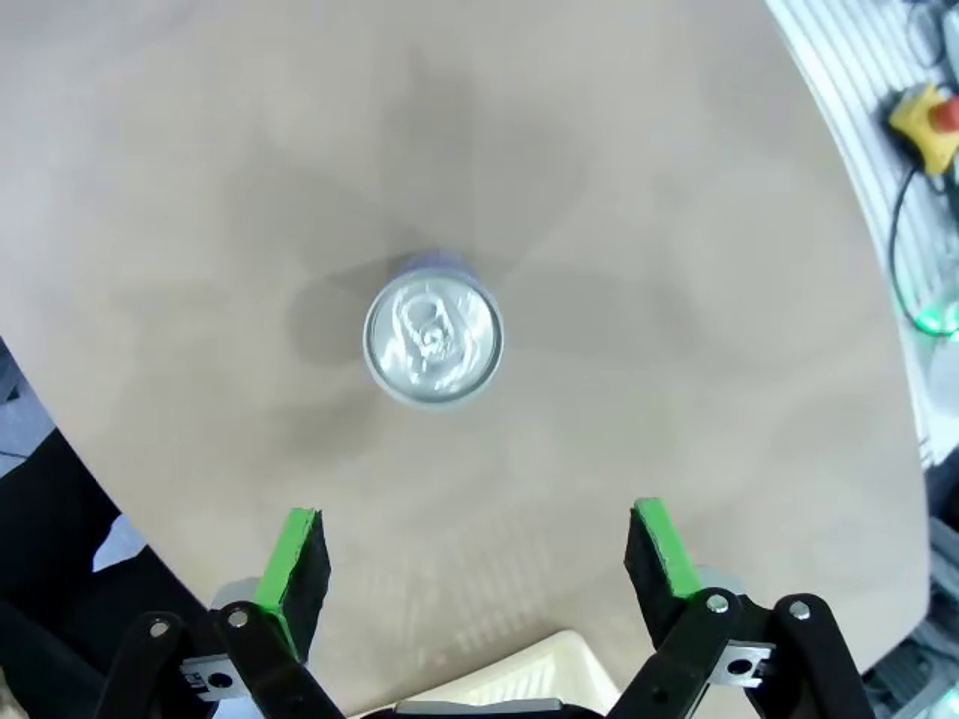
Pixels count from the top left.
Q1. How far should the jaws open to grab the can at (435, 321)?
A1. Roughly 5.2 centimetres

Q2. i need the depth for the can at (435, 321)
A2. Roughly 19.8 centimetres

